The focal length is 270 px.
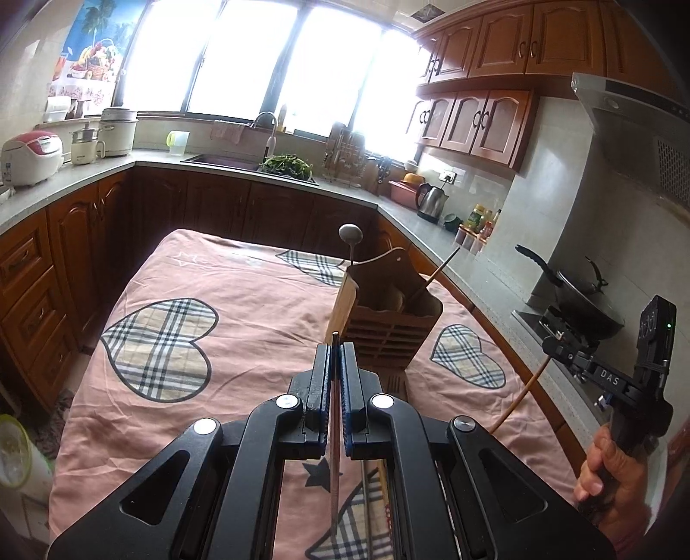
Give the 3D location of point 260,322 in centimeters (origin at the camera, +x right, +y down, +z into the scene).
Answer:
(-11.7, 6.5, 42.4)

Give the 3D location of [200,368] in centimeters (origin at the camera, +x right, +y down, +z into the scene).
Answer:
(-17.0, 11.1, 30.2)

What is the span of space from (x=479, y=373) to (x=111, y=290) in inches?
64.75

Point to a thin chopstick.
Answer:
(334, 483)

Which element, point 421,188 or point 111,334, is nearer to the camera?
point 111,334

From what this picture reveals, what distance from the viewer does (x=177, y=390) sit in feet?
0.86

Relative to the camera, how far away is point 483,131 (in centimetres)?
100.8

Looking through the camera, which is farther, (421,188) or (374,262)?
(421,188)

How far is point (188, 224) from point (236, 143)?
707mm

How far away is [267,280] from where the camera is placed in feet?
1.75

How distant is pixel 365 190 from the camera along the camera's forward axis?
1812mm

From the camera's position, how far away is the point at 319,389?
0.271ft

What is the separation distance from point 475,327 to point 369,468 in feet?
1.63

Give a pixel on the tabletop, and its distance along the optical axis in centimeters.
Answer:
[242, 310], 43.7 centimeters

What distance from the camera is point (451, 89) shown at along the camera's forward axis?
1195 mm

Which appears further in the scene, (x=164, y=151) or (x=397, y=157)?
(x=397, y=157)

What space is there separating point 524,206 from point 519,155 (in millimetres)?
229

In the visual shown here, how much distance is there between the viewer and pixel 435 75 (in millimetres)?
1205

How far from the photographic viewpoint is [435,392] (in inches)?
15.58
